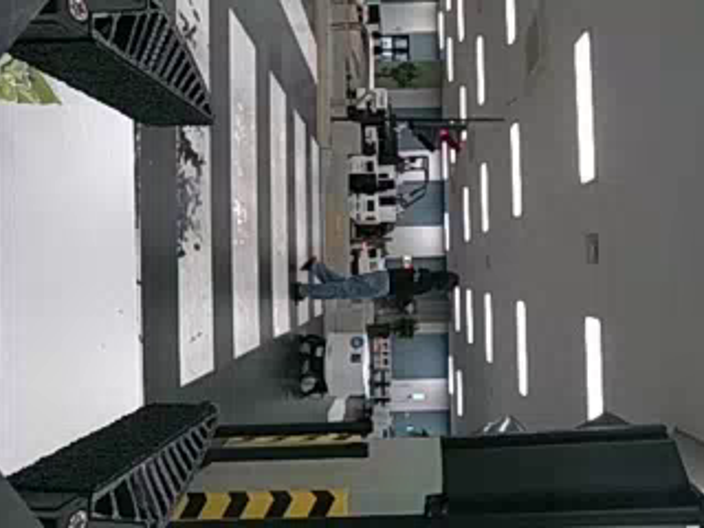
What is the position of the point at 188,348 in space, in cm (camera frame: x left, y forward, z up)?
(80.8, 245.3, -42.2)

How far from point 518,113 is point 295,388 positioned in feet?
14.832

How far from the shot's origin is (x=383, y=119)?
353.90 inches

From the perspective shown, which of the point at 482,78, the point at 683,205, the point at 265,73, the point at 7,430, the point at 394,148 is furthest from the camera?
the point at 394,148

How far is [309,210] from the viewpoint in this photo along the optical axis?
5.655 m

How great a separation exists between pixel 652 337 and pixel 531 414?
325.2 cm

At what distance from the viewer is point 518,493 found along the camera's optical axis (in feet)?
4.448

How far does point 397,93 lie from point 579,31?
416.23 inches

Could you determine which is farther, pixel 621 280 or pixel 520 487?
pixel 621 280

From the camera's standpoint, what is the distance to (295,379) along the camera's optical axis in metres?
4.766

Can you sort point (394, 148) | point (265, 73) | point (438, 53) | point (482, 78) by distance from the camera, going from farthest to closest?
1. point (438, 53)
2. point (394, 148)
3. point (482, 78)
4. point (265, 73)

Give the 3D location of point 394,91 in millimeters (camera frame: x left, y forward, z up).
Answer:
(-1295, 14165, 5158)

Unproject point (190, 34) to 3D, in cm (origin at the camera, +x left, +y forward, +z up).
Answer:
(82.2, 250.8, 117.8)

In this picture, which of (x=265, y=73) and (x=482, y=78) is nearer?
(x=265, y=73)

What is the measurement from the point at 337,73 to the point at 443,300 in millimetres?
8393

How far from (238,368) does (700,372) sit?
2.746m

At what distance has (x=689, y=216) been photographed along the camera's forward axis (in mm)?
2538

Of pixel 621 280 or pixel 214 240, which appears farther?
pixel 621 280

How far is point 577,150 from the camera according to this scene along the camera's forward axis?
165.34 inches

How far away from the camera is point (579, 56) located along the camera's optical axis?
397.9cm

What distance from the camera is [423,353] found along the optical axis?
47.674ft

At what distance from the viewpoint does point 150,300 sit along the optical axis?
6.886 ft

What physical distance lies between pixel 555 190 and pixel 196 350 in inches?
153.62
